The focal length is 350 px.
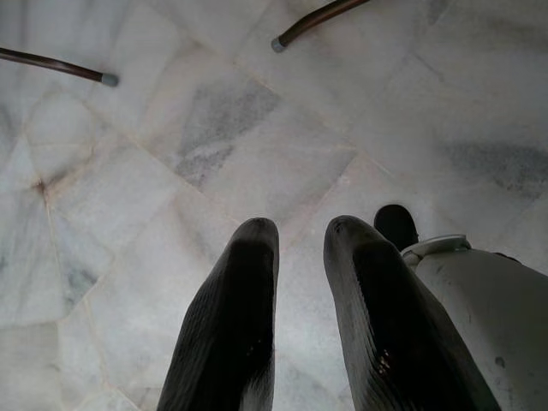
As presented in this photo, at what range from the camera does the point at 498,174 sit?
0.60 meters

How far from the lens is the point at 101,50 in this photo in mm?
821

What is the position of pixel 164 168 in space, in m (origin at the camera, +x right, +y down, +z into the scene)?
(-0.241, -0.077, 0.749)

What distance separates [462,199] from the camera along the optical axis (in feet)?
1.99

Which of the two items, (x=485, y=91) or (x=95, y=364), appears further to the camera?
(x=95, y=364)

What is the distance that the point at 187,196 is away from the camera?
0.73 m

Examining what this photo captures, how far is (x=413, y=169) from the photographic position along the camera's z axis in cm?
62.5

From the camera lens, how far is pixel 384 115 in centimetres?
63.9

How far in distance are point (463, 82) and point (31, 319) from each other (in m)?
1.08

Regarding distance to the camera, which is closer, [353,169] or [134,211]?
[353,169]

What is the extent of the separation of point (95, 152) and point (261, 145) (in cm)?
40.4

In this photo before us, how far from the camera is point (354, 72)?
65.3cm

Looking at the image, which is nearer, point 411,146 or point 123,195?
point 411,146

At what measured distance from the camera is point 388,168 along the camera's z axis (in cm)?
63.6

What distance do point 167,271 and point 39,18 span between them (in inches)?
28.52

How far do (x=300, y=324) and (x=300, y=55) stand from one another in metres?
0.53

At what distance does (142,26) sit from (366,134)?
1.876 ft

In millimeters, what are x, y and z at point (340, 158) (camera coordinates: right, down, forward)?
(122, -86, 657)

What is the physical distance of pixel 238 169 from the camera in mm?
707

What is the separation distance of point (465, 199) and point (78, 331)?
87.3cm

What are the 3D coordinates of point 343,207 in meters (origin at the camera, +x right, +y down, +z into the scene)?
(0.127, 0.007, 0.653)
